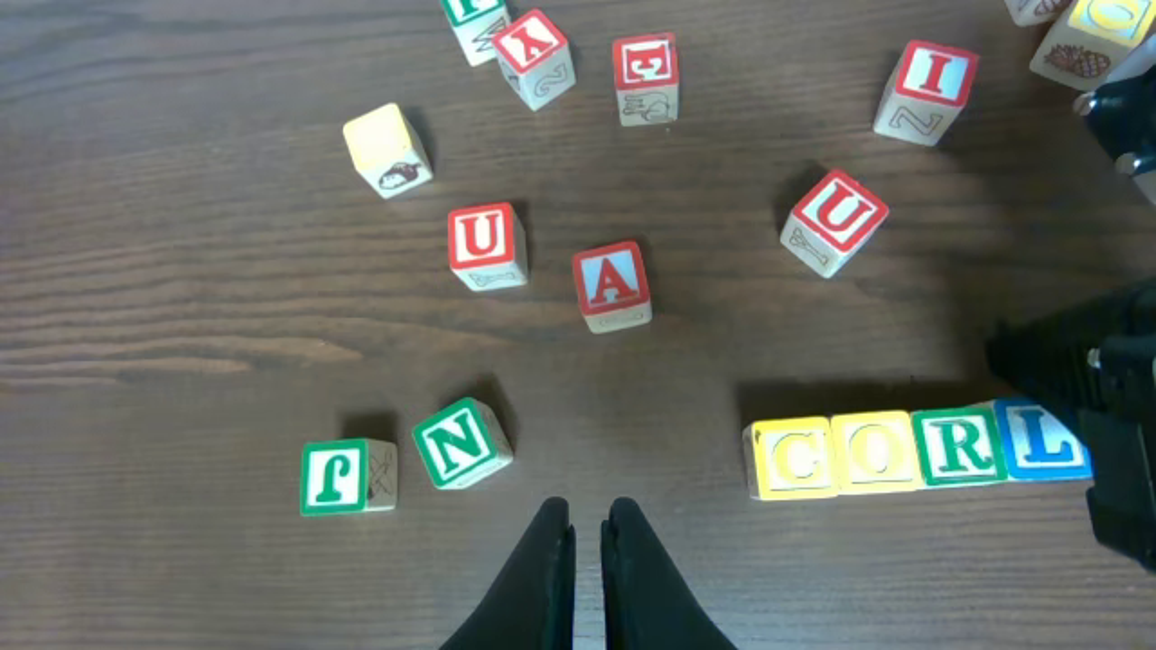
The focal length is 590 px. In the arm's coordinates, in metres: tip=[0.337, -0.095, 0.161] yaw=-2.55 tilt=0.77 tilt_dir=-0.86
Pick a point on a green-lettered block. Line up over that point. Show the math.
Green-lettered block: pixel (463, 448)
Going straight down, the gripper lands at: (623, 519)
Gap right in the picture ≈ -0.065 m
Gap up in the picture ≈ 0.028 m
Picture right, in the arm's axes = (cos(yaw), sin(yaw)) = (cos(-2.55), sin(-2.55)) = (-0.830, -0.558)
Picture up, in the arm's axes = (-sin(yaw), cos(yaw)) = (0.558, -0.830)
Move = gap right × picture right + gap up × picture up = -0.065 × (-0.830, -0.558) + 0.028 × (0.558, -0.830) = (0.070, 0.013) m
Goal = tip + move = (0.337, -0.095) + (0.070, 0.013) = (0.407, -0.082) m
Distance to move = √(0.070² + 0.013²) = 0.071 m
Lined up already (within 0.02 m)? 0.071 ≥ 0.02, so no
